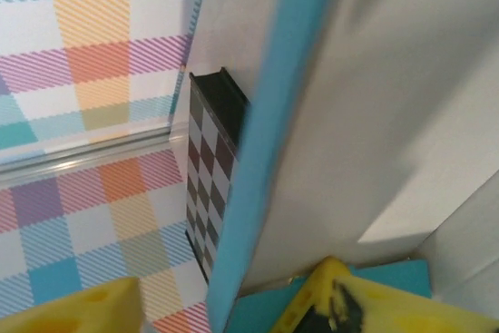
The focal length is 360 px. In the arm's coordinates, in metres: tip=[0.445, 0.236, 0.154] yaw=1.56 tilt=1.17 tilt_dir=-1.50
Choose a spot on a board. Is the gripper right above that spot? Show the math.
Board: pixel (210, 187)
Going straight down, the gripper lands: right of the image
Error right in the image ≈ -0.295 m
Error up in the image ≈ -0.178 m
Image right, in the arm's axes = (cos(yaw), sin(yaw)) = (cos(1.56), sin(1.56)) = (0.011, 1.000)
Image up, in the arm's axes = (-sin(yaw), cos(yaw)) = (-1.000, 0.011)
Move = error right · image right + error up · image up = -0.295 · (0.011, 1.000) + (-0.178) · (-1.000, 0.011) = (0.175, -0.297) m
Target = tip + move = (0.445, 0.236) + (0.175, -0.297) = (0.620, -0.061) m
Length of the move = √(0.175² + (-0.297)²) = 0.345 m
Lined up (within 0.02 m)? 0.345 ≥ 0.02, so no
